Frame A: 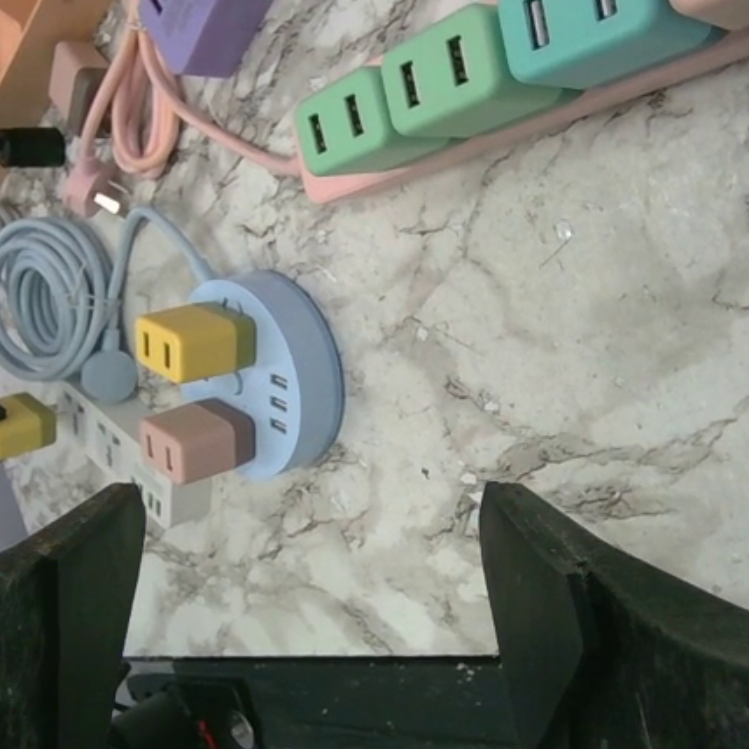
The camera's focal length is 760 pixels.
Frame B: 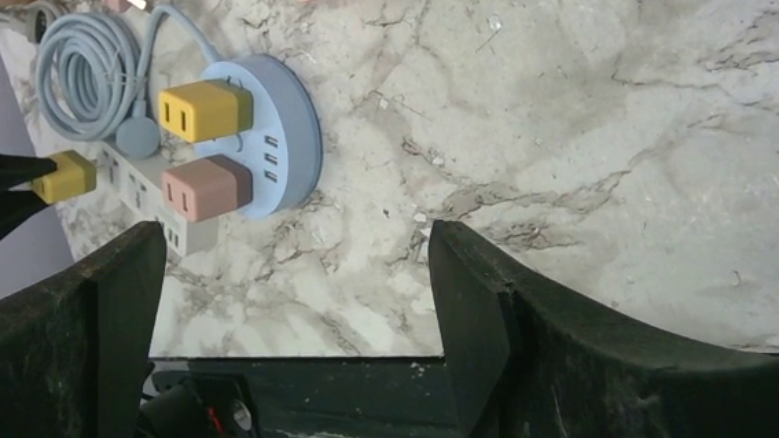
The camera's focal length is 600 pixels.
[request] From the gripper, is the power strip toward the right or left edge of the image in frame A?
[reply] left
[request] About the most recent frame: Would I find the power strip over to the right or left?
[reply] left
